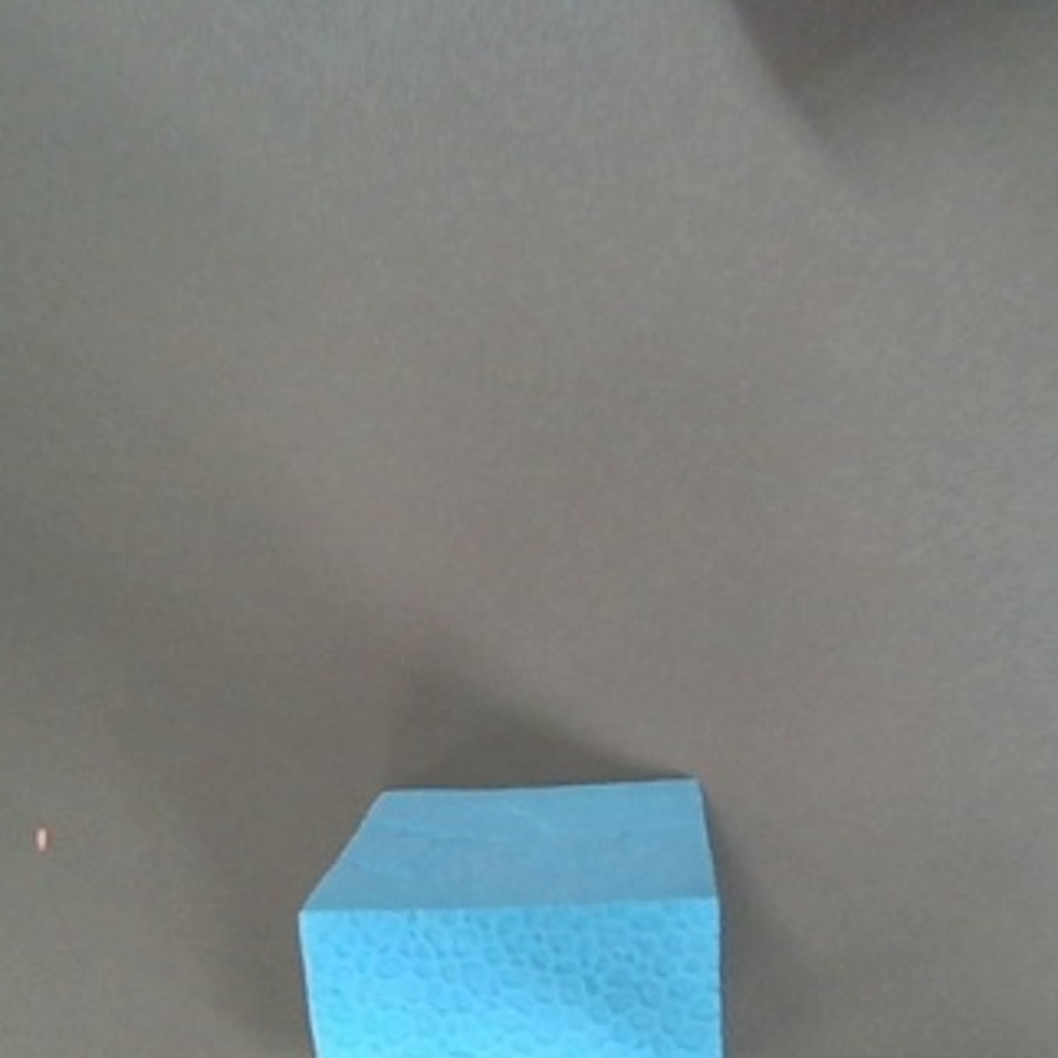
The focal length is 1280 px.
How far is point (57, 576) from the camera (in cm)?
22.9
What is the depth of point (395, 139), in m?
0.21
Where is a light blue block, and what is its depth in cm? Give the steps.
Position in the image: (517, 1043)
Edge pixels: (313, 1038), (724, 1024)
Size in pixels = √((724 − 313)² + (1038 − 1024)²) = 411 px
Real size ≈ 5.8 cm
Depth = focal length × real size ÷ size in pixels = 1280 × 5.8 ÷ 411 = 18.1 cm
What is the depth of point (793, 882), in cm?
23.8
